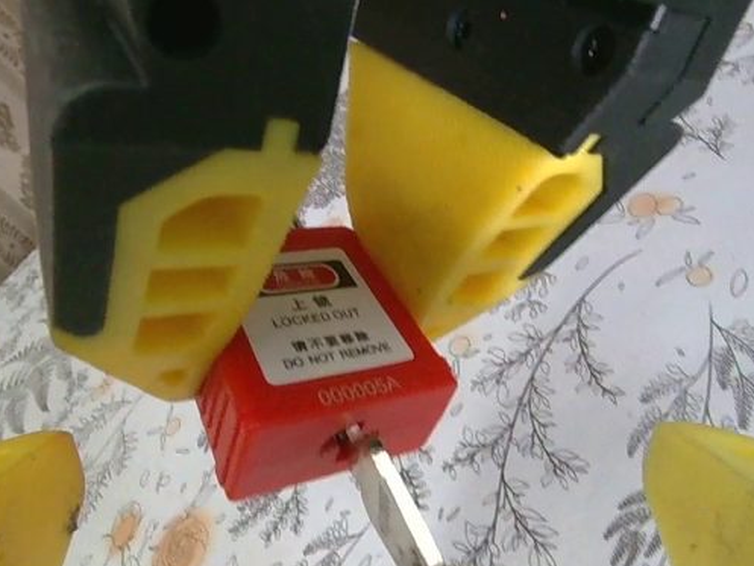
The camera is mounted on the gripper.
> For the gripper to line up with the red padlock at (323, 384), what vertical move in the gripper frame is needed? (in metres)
0.013 up
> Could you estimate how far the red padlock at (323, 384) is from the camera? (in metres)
0.089
